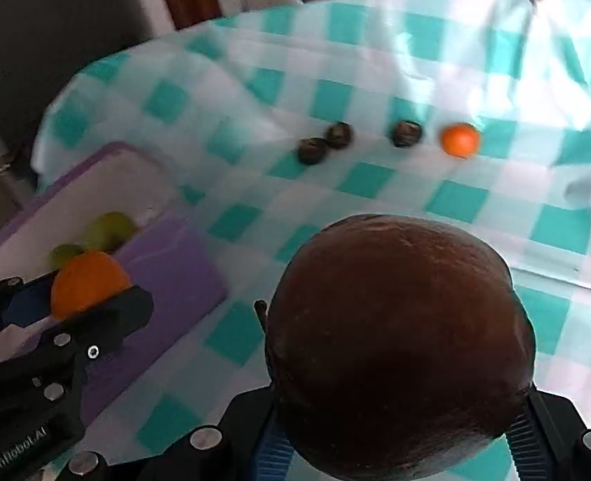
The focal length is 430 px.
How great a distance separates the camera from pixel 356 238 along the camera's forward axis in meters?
0.088

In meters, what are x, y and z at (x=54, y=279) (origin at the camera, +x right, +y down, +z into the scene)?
(-0.117, 0.017, 0.183)

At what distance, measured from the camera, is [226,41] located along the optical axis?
0.624m

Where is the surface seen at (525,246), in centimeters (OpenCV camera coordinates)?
(20.5, 0.4, 34.9)

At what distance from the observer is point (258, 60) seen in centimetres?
61.1

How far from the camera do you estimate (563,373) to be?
0.258 m

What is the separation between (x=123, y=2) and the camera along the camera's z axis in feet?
3.602

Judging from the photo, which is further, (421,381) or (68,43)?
(68,43)

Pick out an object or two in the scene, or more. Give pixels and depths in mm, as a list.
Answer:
- big dark brown round fruit (399,345): 72 mm

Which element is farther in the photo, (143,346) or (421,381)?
(143,346)

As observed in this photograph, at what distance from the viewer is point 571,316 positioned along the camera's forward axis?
286mm

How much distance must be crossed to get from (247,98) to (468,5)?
323 mm

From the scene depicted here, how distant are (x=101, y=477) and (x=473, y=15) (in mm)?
521

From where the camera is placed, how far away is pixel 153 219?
0.344 meters

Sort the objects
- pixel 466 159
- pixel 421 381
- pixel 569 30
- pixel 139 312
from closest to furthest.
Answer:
1. pixel 421 381
2. pixel 139 312
3. pixel 569 30
4. pixel 466 159

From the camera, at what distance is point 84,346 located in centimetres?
14.5

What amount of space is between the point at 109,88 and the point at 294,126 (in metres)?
0.274

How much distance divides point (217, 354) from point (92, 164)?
1.017 feet
